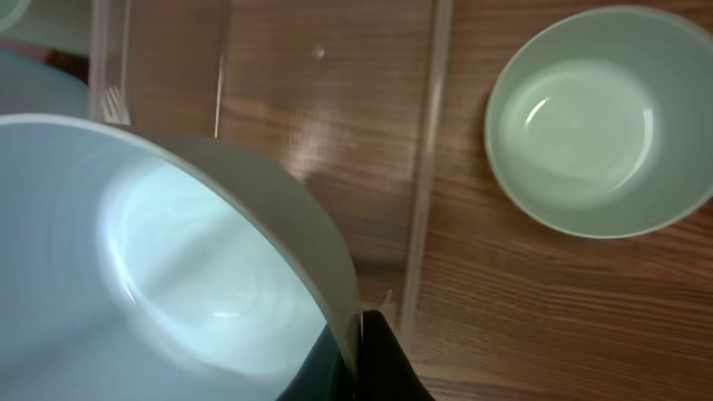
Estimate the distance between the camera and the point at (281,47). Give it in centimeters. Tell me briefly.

27.6 centimetres from the camera.

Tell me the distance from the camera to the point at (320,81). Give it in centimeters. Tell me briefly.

27.1 centimetres.

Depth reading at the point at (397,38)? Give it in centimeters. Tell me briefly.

About 25.7 centimetres.

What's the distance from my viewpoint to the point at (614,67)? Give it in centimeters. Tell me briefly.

That's 22.7 centimetres.

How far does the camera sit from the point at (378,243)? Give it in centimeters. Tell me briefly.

26.6 centimetres or so.

